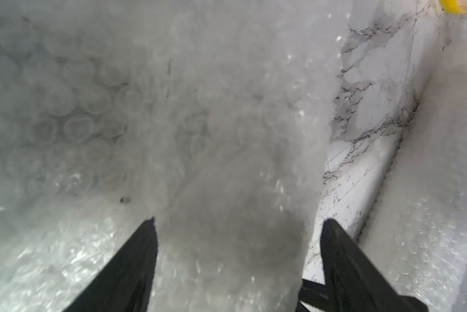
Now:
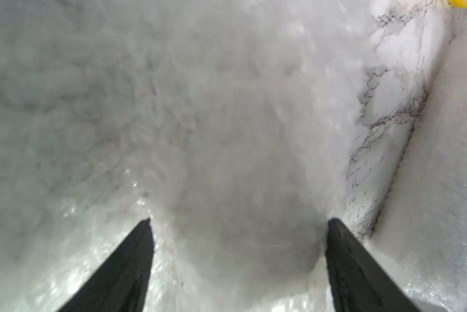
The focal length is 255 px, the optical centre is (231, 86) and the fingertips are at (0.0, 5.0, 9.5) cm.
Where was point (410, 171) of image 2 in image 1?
[396, 184]
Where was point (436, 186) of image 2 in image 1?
[420, 201]
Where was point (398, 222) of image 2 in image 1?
[381, 237]
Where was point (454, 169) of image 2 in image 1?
[440, 185]
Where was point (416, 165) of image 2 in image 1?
[402, 178]
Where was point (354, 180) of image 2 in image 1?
[335, 195]
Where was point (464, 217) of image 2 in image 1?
[447, 234]
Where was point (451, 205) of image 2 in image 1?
[435, 222]
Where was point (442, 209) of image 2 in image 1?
[425, 226]
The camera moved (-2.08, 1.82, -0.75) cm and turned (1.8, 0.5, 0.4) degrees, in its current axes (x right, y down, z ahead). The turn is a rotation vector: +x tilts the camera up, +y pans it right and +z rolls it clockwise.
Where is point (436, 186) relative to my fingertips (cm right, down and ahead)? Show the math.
In image 1: (420, 201)
Lens distortion: small
Without the rotation = (420, 201) rotated by (-1.8, -0.5, -0.4) degrees = (420, 209)
Shift in y = 209 - 186 = 23 px
Pixels from centre = 209 - 86 = 123 px
Depth = (focal length · move down - pixels from centre · move ahead) / shift = (255 · 1.82 - 123 · (-0.75)) / 23 = (464.1 - (-92.25)) / 23 = 556.35 / 23 = 24.2 cm
Right of the camera ≈ 19.4 cm
Down from the camera ≈ 8.8 cm
From the fingertips = (right, down, depth) - fingertips = (19.4, 8.8, 24.2) - (0.0, 5.0, 9.5) = (19.4, 3.8, 14.7) cm
If I closed now, would that point be between the fingertips? no
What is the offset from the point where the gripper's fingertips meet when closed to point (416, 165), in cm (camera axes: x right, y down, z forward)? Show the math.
In image 1: (402, 178)
Lens distortion: small
Without the rotation = (402, 178) rotated by (-1.8, -0.5, -0.4) degrees = (401, 185)
Shift in y = 185 - 165 = 20 px
Pixels from centre = 185 - 86 = 99 px
Depth = (focal length · move down - pixels from centre · move ahead) / shift = (255 · 1.82 - 99 · (-0.75)) / 20 = (464.1 - (-74.25)) / 20 = 538.35 / 20 = 26.9 cm
Right of the camera ≈ 19.5 cm
Down from the camera ≈ 7.8 cm
From the fingertips = (right, down, depth) - fingertips = (19.5, 7.8, 26.9) - (0.0, 5.0, 9.5) = (19.5, 2.8, 17.4) cm
If I closed now, would that point be between the fingertips? no
